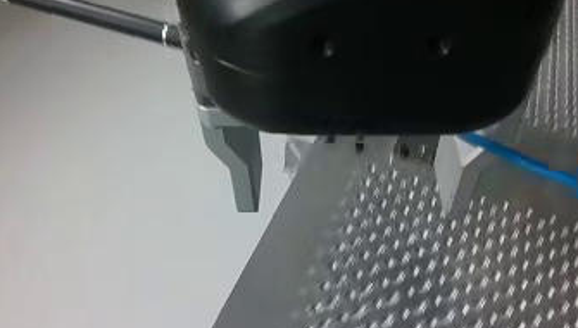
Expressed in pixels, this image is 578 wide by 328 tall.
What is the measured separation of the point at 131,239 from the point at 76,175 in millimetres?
276

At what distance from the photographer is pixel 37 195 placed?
4.478 feet

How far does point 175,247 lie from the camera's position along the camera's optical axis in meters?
1.272

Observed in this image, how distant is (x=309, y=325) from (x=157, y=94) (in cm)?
143.5

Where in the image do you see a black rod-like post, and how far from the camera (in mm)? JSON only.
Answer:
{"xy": [87, 11], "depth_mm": 727}

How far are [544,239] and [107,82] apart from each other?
1.556 m

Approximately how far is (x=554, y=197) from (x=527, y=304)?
127 millimetres

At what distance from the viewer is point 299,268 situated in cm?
40.0

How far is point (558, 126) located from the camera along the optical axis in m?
0.540

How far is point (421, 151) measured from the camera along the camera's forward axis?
1.623ft

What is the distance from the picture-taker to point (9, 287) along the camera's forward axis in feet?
3.842

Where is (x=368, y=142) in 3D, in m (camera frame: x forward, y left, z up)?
(0.509, -0.078, 0.021)

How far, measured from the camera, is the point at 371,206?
0.449 metres

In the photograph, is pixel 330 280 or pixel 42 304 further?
pixel 42 304

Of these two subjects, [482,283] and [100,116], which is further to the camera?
[100,116]

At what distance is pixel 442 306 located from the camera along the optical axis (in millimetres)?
378

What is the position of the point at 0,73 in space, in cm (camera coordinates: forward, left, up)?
(172.7, 91.7, 28.8)

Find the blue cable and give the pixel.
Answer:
(563,178)
